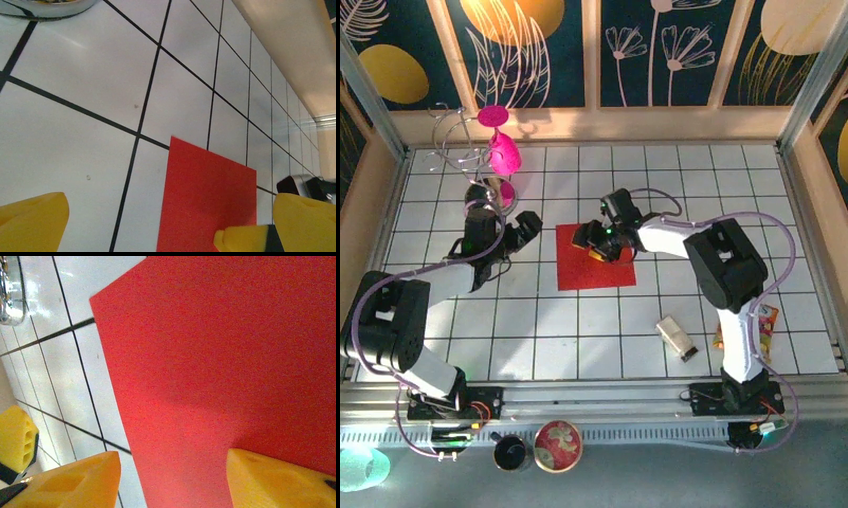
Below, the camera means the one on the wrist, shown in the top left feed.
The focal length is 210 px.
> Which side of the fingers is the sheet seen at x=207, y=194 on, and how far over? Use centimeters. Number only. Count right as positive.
+4.4
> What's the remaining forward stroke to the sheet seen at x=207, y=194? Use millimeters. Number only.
108
